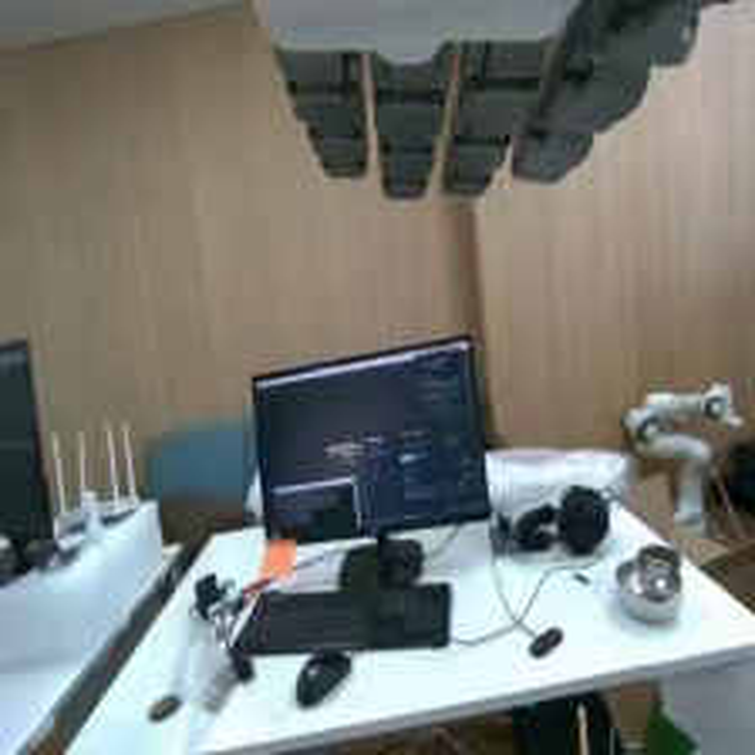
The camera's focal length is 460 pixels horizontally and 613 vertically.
Tell me the coordinates of the monitor in the camera's frame of reference, where the axes are x right, y down, z forward, in meters.
=> 0.001, 0.120, 1.090
